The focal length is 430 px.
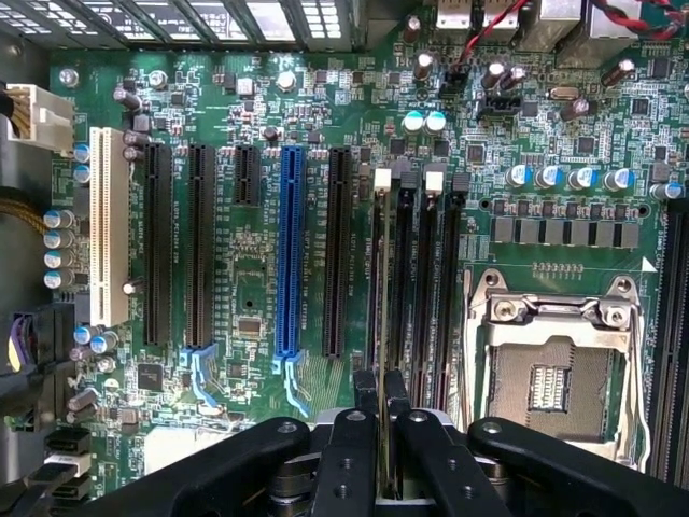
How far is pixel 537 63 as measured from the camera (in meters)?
0.18

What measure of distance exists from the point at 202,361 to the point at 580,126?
0.629ft

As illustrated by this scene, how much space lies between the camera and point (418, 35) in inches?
6.99

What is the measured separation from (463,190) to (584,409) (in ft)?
0.37

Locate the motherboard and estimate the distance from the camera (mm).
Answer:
(249, 269), 193 mm

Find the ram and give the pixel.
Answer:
[379, 303]

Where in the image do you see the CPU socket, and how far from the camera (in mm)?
(554, 372), 184 mm

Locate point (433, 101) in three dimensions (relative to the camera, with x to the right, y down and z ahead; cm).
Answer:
(3.8, -6.9, 18.2)

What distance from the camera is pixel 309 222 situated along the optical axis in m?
0.19

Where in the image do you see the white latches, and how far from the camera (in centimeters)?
(381, 178), 16.8 centimeters

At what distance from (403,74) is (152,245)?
13.2 cm

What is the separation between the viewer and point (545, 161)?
180mm

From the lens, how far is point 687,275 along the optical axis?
177mm

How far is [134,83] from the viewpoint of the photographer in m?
0.19

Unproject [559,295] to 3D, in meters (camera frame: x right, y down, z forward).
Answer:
(0.093, 0.014, 0.182)

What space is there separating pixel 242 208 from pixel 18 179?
0.10 metres

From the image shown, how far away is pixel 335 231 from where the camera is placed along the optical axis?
0.18 m

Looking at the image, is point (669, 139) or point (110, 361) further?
point (110, 361)

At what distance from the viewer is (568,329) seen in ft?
0.58

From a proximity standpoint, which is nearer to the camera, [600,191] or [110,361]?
[600,191]
